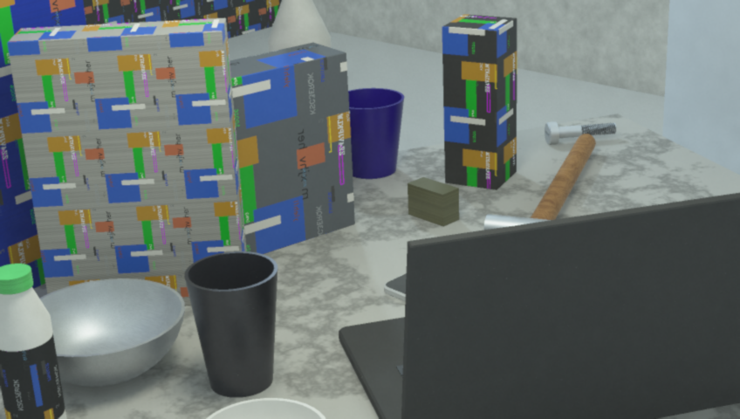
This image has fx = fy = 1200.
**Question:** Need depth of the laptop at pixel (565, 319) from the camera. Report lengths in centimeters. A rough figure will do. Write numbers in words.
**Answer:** eighty-nine centimetres

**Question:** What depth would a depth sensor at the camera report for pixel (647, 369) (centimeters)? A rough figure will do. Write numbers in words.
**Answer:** ninety-five centimetres

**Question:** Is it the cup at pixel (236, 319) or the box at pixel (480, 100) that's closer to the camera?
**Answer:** the cup

